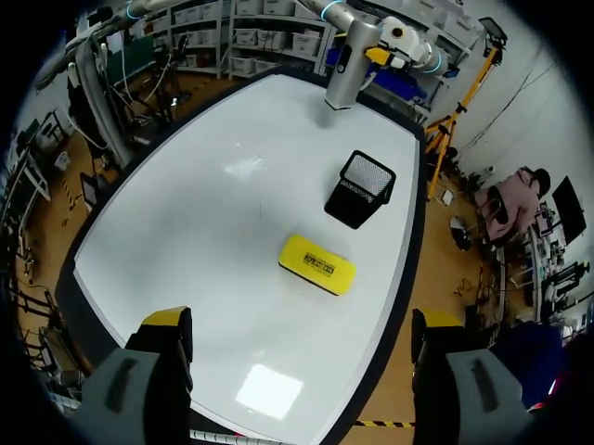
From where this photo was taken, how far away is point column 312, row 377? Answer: From the lens, point column 312, row 377 is about 0.222 m away.
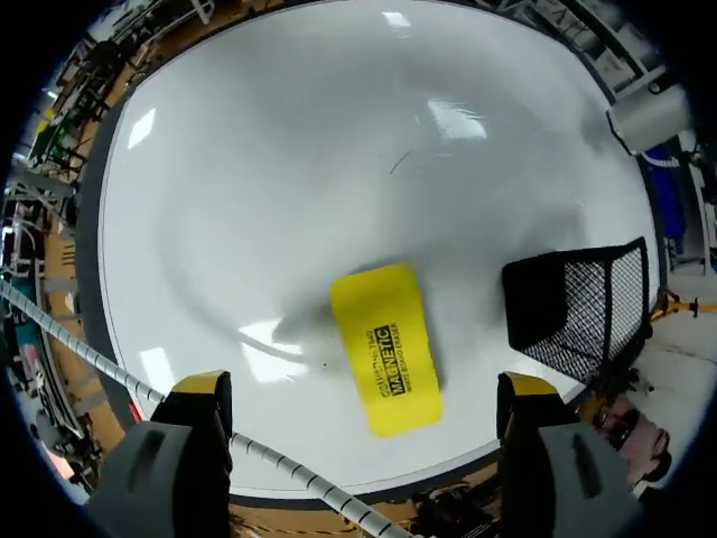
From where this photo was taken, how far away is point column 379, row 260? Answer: From the lens, point column 379, row 260 is about 0.155 m away.
